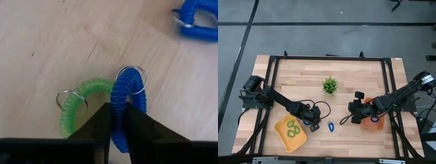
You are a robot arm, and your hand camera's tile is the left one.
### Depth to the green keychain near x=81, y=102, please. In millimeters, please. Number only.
109

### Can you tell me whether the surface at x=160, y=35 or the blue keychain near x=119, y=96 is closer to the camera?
blue keychain near x=119, y=96

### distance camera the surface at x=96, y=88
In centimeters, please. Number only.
10.9

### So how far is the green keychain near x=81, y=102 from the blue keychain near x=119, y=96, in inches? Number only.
1.2

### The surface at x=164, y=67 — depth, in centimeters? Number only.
12.9

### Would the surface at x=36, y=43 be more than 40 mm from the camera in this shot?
yes

